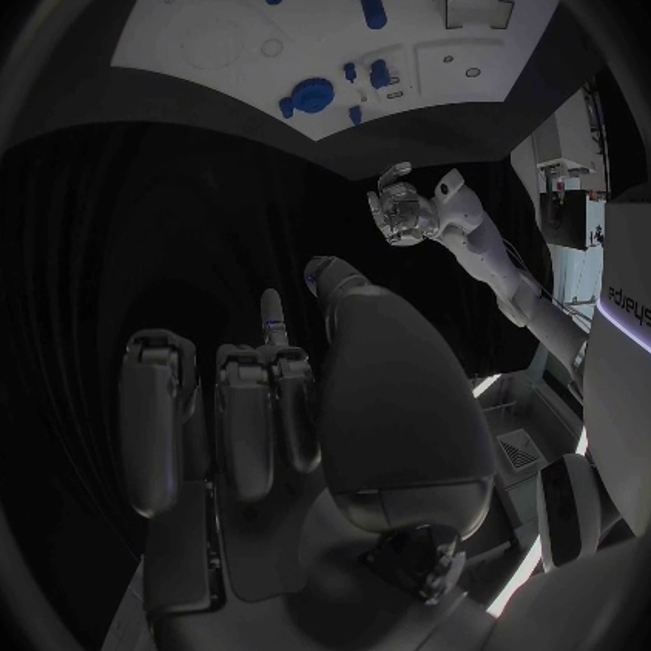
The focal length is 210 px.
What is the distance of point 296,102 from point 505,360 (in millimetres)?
1808

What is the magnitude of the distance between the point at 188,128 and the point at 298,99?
0.573 ft

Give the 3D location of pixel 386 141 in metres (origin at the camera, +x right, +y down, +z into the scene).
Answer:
(0.155, -0.370, 0.432)

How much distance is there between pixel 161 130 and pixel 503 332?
1.789 metres

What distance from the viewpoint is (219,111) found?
0.727 ft

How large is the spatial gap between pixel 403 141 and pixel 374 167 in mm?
210

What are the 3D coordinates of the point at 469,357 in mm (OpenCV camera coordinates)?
(982, 173, 1214)

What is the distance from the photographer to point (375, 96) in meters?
0.252

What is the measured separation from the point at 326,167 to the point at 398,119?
29.2 centimetres

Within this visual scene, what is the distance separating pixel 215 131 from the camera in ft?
0.865

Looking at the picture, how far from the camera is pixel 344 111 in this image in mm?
294

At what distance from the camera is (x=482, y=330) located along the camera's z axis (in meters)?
1.145

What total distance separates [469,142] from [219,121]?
0.593m

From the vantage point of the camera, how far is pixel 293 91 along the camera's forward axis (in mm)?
219

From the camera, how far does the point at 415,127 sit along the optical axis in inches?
14.03

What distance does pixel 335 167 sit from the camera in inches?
23.09

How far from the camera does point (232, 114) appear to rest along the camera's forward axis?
0.238 meters

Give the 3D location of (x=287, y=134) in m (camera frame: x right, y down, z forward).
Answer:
(-0.075, -0.309, 0.349)
